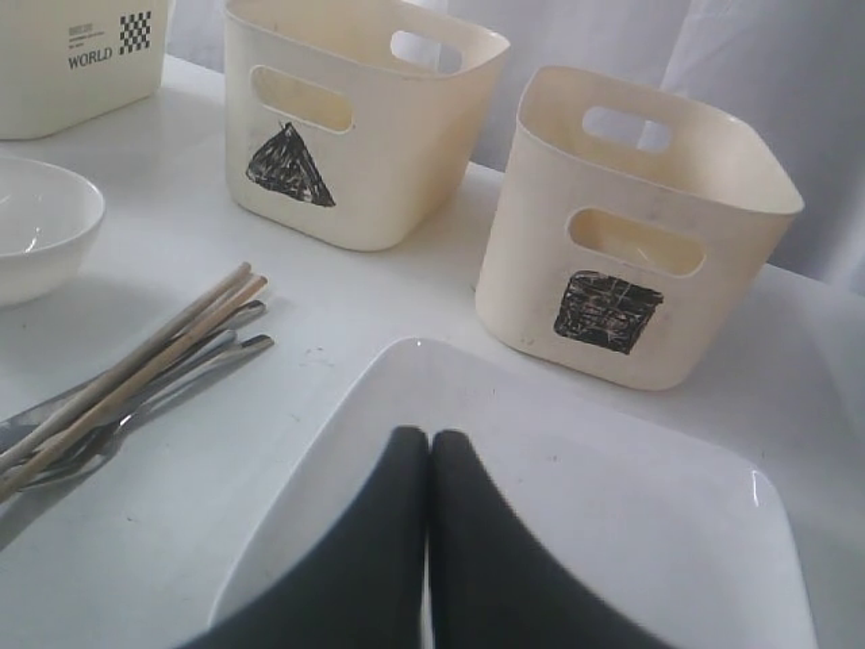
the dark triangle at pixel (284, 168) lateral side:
left
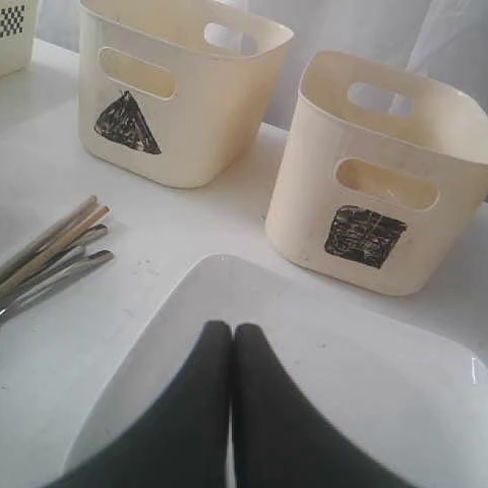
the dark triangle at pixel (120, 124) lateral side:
left
